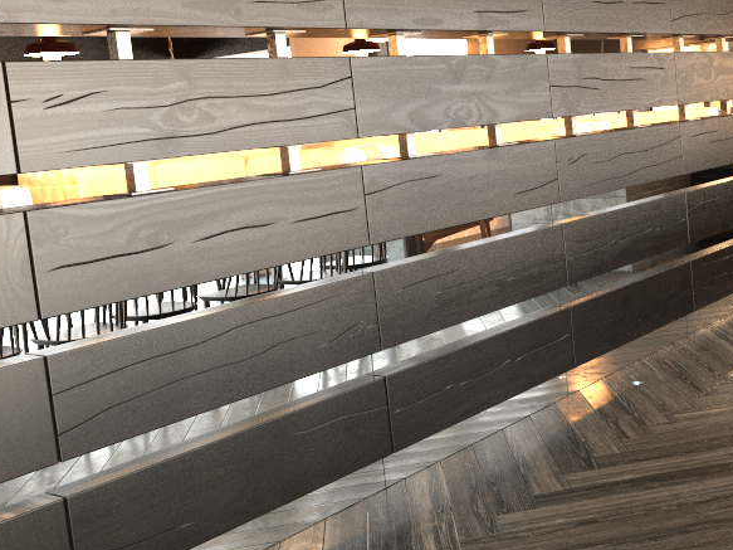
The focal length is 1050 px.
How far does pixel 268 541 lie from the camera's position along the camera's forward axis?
3.63 metres

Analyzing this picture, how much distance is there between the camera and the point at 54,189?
885 centimetres

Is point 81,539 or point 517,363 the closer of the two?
point 81,539

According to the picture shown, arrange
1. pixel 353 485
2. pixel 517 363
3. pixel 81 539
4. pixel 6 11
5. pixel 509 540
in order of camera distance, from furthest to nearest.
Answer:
pixel 517 363, pixel 353 485, pixel 509 540, pixel 81 539, pixel 6 11

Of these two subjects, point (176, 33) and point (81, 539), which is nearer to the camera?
point (81, 539)

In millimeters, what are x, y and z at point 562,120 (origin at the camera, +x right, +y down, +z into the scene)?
(1369, -1089, 7241)

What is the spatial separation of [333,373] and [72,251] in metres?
1.09

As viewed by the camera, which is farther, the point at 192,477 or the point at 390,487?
the point at 390,487

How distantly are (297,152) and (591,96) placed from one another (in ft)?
5.71

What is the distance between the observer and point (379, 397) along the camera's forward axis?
3.89 metres

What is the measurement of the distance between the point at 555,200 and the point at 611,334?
0.80 m

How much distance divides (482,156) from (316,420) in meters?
1.30

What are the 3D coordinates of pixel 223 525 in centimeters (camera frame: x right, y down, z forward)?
(-41, 76, 343)

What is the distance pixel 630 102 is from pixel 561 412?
1622mm

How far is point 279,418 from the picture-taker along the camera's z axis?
3.58m

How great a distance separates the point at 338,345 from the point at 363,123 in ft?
2.58

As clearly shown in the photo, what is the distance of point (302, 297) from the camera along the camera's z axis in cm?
363

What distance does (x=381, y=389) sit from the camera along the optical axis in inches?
154

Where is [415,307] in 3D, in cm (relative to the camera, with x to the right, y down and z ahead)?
(19, 12, 402)

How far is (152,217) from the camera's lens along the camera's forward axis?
3226 millimetres

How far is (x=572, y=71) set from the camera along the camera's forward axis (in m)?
4.74

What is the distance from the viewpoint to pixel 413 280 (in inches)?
158

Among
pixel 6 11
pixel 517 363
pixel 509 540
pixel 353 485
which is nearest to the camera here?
pixel 6 11
